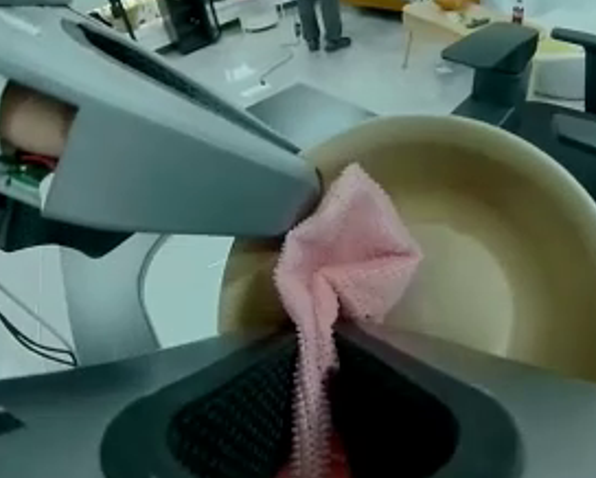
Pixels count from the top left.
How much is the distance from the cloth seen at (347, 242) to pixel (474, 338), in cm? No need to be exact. 6cm.
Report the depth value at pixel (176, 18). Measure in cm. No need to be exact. 290cm.
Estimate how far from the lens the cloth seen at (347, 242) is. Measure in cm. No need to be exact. 10cm.
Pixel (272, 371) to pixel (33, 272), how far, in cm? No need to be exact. 192cm.
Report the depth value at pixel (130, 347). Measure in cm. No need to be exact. 30cm.
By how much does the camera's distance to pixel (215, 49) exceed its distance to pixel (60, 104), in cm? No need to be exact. 304cm.
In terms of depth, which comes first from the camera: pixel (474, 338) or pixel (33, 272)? Pixel (474, 338).
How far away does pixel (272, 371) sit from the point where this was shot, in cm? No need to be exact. 8cm.
